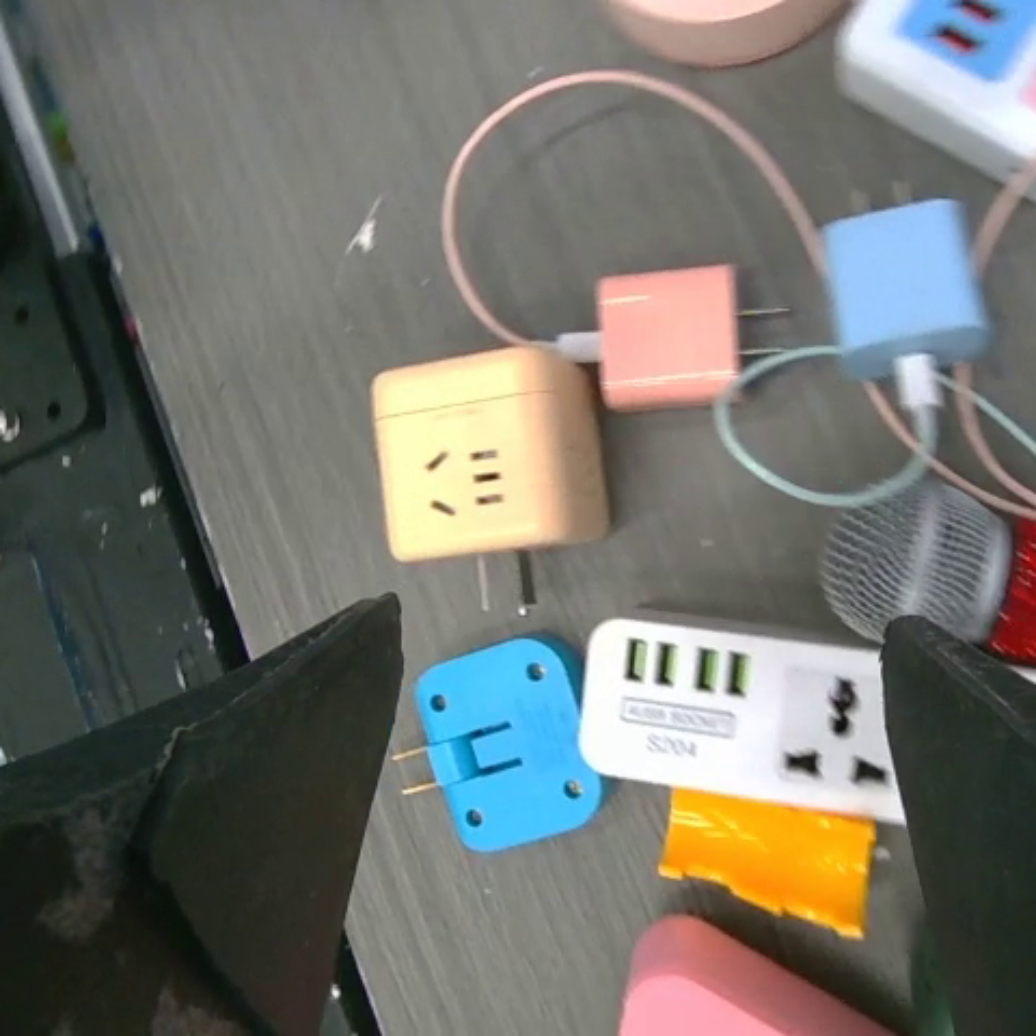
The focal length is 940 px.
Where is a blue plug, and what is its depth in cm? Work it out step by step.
Position in the image: (495, 700)
Edges: (492, 649), (526, 842)
Size in the image = sqrt((526 - 492)^2 + (842 - 649)^2) = 196 px
True size ≈ 6.4 cm
Depth = focal length * true size / size in the image = 940 * 6.4 / 196 = 30.7 cm
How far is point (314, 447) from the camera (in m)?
0.341
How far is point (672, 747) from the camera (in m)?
0.283
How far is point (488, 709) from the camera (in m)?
0.309
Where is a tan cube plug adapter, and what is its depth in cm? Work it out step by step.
Position in the image: (482, 419)
Edges: (477, 354), (501, 551)
Size in the image = sqrt((501 - 477)^2 + (551 - 354)^2) = 198 px
True size ≈ 5.7 cm
Depth = focal length * true size / size in the image = 940 * 5.7 / 198 = 27.1 cm
